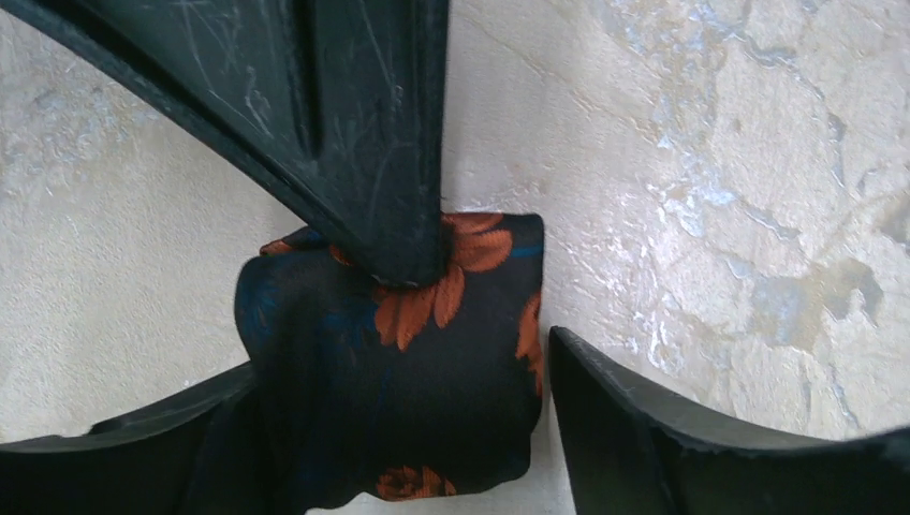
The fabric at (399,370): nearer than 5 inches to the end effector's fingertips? yes
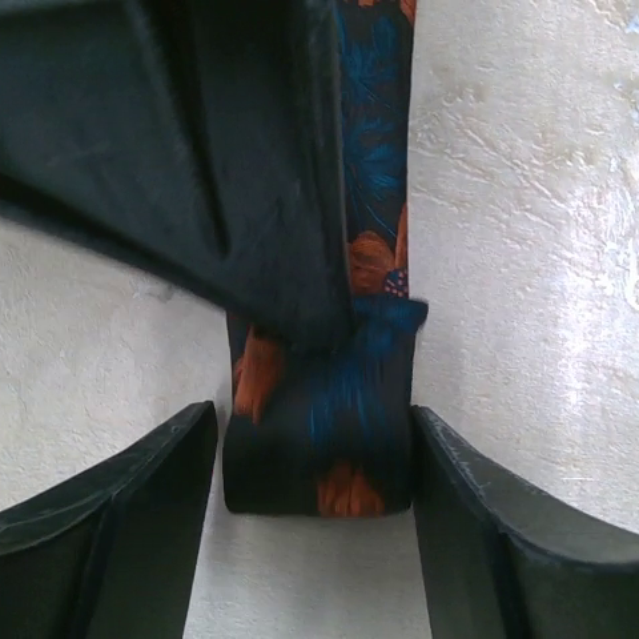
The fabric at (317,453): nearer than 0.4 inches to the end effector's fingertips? no
